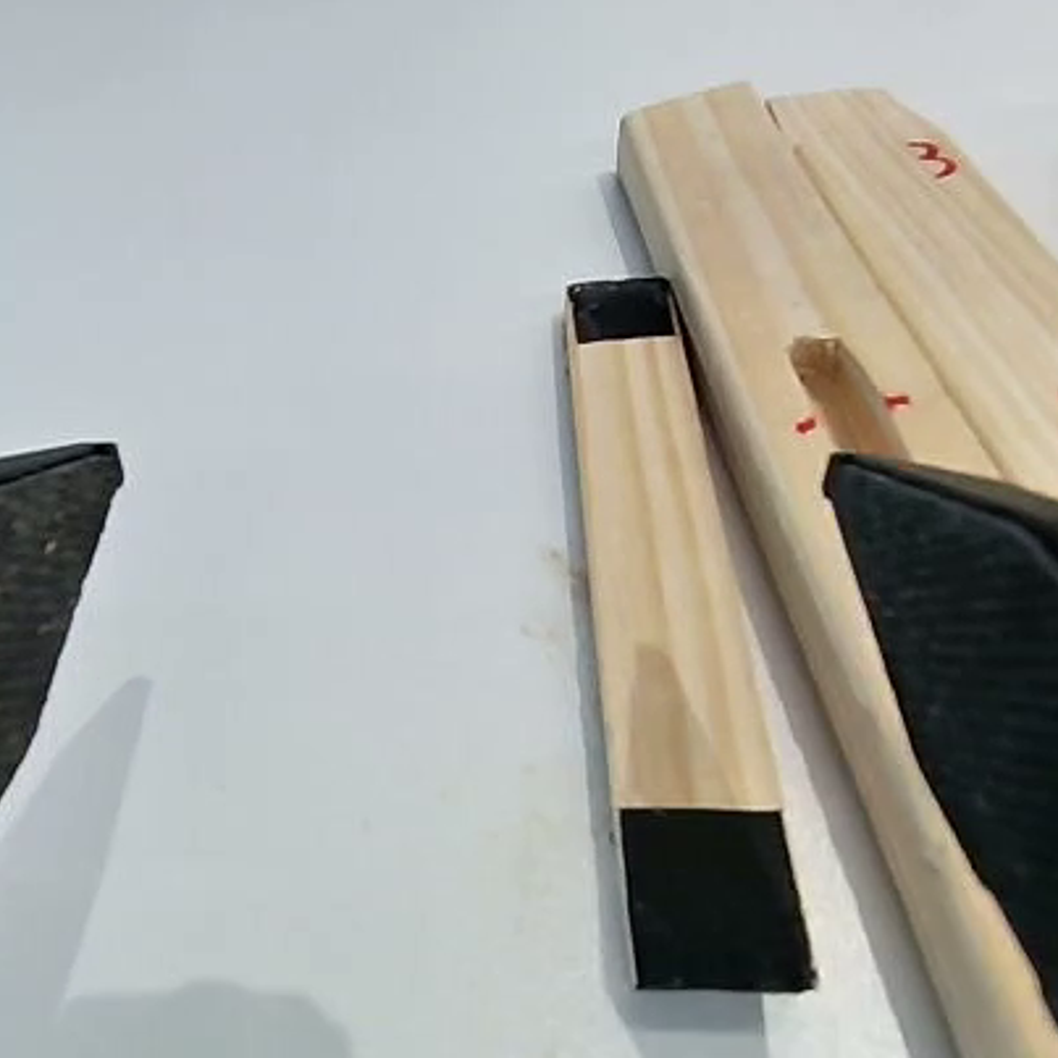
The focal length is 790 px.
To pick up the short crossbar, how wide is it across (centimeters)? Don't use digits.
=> three centimetres
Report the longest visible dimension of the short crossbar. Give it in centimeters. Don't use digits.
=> fourteen centimetres
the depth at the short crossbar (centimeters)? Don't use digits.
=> fourteen centimetres
